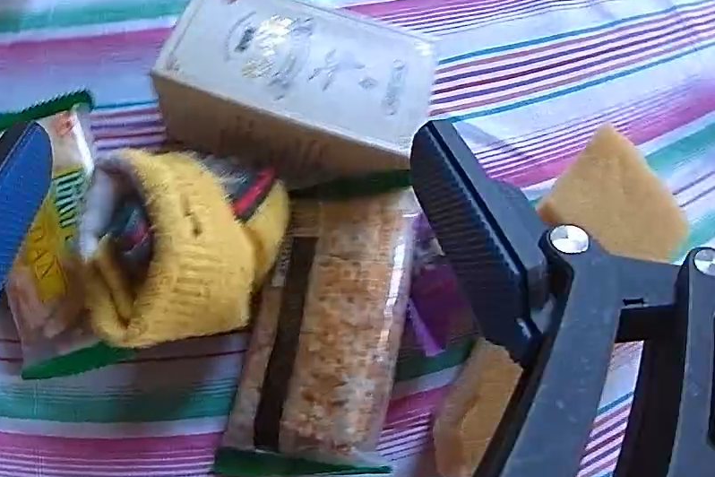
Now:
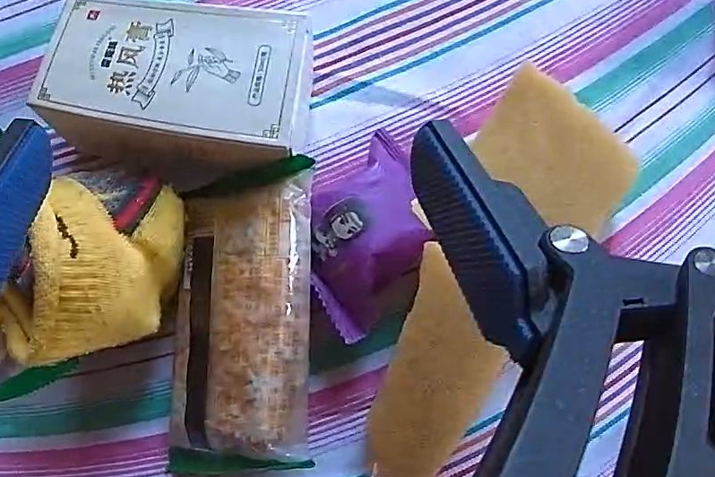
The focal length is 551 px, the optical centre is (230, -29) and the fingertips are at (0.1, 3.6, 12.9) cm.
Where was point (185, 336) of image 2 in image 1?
[267, 334]
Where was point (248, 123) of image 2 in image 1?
[381, 130]
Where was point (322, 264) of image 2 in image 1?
[416, 278]
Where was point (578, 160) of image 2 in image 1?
[644, 215]
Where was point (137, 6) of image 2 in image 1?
out of view
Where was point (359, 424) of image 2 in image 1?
[414, 439]
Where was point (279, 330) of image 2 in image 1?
[380, 334]
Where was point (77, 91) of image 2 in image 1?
[209, 69]
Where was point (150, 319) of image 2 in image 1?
[242, 312]
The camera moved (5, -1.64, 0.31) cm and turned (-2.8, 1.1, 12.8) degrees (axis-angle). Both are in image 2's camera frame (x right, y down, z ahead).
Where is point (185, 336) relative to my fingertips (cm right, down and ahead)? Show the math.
In image 1: (267, 334)
Lens distortion: too large to triangulate
Depth by eye ~ 15.6 cm
Right of the camera ~ -1.5 cm
Down from the camera ~ 12.3 cm
Offset = (right, down, depth) - fingertips = (-1.5, 12.3, 15.6) - (0.1, 3.6, 12.9) = (-1.6, 8.7, 2.7) cm
Between the fingers? no
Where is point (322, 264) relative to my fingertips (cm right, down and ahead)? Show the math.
In image 1: (416, 278)
Lens distortion: too large to triangulate
Depth by eye ~ 16.2 cm
Right of the camera ~ 3.0 cm
Down from the camera ~ 9.7 cm
Offset = (right, down, depth) - fingertips = (3.0, 9.7, 16.2) - (0.1, 3.6, 12.9) = (2.9, 6.1, 3.3) cm
Between the fingers? no
